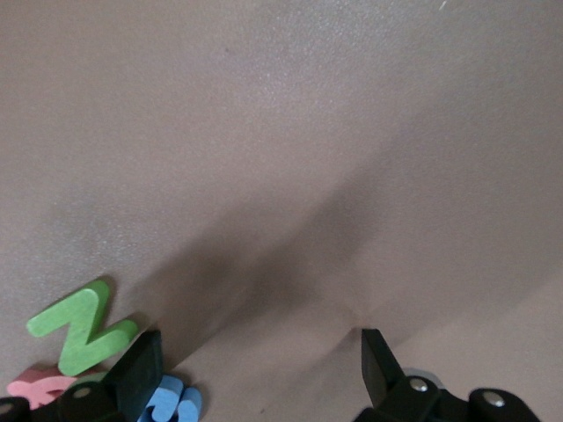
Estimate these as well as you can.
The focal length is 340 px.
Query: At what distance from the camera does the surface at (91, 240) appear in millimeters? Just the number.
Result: 134
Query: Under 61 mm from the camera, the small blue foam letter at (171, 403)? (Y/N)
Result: N
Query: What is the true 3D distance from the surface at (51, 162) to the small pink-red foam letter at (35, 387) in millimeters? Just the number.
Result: 93
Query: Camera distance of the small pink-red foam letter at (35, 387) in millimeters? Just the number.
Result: 140
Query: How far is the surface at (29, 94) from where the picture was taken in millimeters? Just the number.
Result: 123
